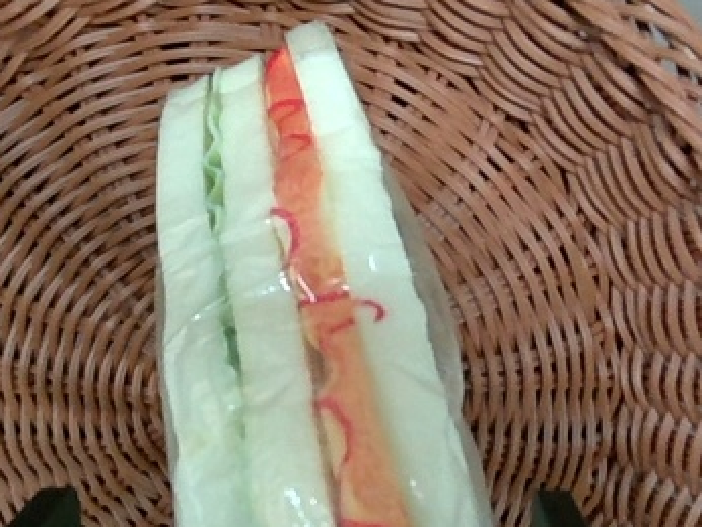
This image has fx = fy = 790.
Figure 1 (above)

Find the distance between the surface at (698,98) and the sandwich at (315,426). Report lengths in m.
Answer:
0.112
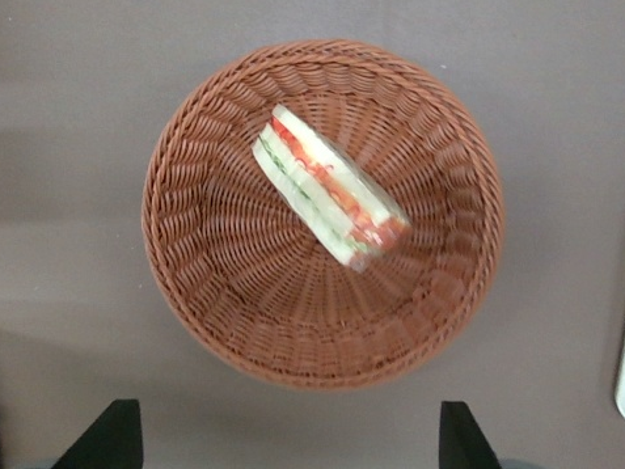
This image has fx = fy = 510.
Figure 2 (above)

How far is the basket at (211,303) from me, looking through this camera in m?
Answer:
0.462
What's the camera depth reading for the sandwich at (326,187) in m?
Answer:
0.356
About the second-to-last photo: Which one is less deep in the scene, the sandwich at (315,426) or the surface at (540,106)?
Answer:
sandwich at (315,426)
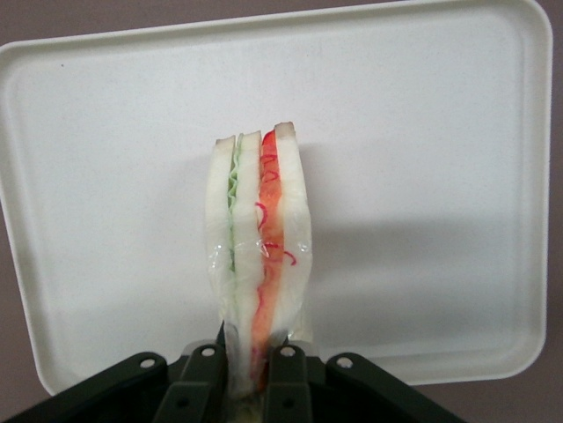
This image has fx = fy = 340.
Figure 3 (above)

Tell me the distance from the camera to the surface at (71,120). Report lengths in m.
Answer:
0.240
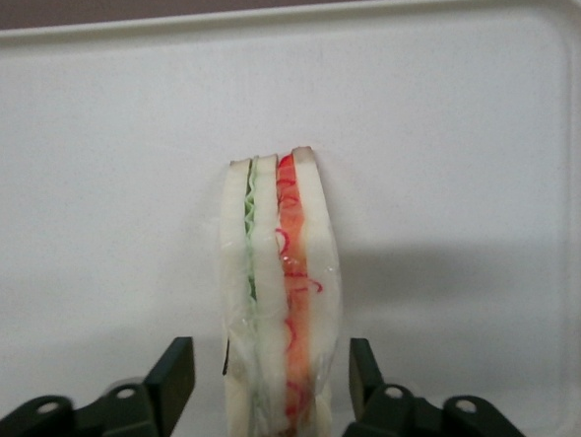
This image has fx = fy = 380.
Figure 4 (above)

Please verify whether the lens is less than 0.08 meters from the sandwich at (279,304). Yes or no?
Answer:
No
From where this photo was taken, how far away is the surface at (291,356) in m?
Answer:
0.140
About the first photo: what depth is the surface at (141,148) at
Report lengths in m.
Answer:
0.219
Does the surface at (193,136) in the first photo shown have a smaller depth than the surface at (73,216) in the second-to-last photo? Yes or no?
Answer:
Yes
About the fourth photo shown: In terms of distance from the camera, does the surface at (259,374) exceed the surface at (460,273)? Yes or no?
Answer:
No
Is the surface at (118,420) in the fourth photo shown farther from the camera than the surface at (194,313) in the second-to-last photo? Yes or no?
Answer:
No
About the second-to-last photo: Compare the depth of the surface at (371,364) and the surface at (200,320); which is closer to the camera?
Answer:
surface at (371,364)
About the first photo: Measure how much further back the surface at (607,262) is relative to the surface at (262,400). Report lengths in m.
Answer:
0.084
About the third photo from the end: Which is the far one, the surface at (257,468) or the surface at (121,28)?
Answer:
surface at (257,468)
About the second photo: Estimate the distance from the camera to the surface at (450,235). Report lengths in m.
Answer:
0.445
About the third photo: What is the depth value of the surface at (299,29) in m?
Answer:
0.228
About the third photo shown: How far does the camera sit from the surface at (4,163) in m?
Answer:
0.244
